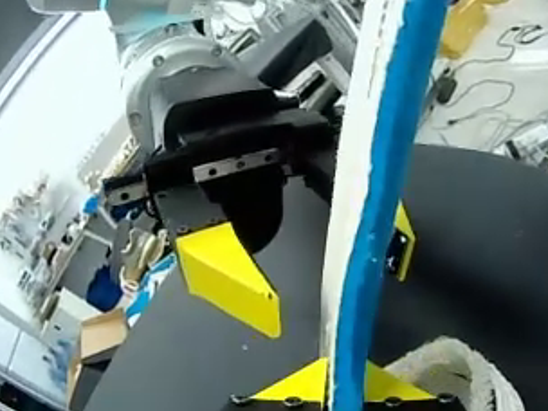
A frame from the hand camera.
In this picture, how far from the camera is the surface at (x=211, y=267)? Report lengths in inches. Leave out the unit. 5.1
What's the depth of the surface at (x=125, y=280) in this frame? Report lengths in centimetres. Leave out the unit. 127.1
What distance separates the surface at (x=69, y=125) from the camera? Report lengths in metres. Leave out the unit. 4.032
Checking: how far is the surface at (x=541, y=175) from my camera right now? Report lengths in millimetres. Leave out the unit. 212
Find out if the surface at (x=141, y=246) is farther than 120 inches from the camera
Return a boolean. false
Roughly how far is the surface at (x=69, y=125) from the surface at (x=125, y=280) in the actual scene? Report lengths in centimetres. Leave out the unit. 358.9
